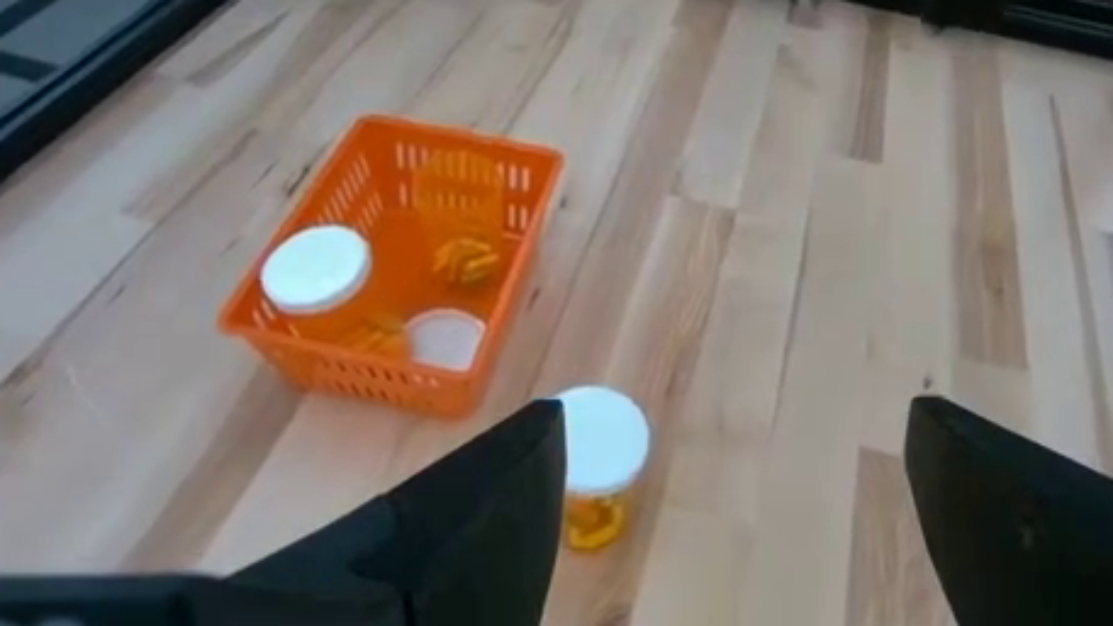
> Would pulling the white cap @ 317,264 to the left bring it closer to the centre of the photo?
No
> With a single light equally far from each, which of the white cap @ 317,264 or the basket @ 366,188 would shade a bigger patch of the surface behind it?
The basket
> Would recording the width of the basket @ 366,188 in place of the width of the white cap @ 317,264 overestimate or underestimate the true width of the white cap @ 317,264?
Overestimate
